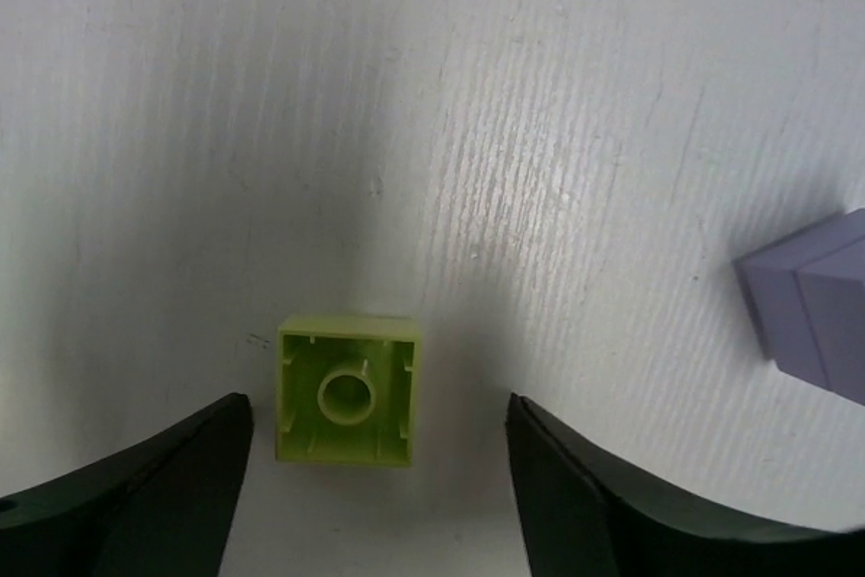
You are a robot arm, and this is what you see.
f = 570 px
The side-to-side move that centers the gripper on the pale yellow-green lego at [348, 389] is 0.6 cm to the left.
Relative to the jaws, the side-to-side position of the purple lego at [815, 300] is 9.4 cm to the right.
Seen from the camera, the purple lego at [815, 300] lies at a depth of 11.9 cm.
